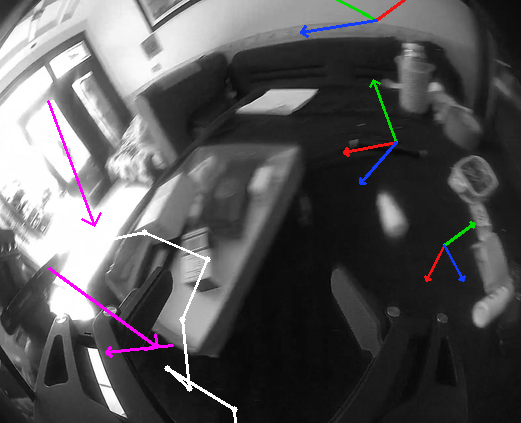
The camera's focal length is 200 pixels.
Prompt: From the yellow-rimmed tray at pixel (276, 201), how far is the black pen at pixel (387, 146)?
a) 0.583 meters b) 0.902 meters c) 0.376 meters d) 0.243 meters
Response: d)

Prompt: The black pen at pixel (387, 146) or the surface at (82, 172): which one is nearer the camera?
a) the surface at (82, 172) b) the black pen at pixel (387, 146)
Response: b)

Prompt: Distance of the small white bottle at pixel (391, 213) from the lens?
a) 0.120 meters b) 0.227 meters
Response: b)

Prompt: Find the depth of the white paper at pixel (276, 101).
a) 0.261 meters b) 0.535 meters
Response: b)

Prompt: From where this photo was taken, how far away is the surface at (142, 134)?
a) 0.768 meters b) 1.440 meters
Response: b)

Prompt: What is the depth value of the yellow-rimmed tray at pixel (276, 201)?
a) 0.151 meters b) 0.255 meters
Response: b)

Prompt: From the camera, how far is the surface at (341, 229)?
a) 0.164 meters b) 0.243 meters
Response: b)

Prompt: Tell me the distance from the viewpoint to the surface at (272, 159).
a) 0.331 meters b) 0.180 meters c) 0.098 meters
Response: a)

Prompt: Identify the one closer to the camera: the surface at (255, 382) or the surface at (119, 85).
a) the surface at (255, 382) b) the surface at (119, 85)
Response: a)

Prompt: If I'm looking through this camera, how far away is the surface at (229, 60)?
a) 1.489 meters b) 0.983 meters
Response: a)

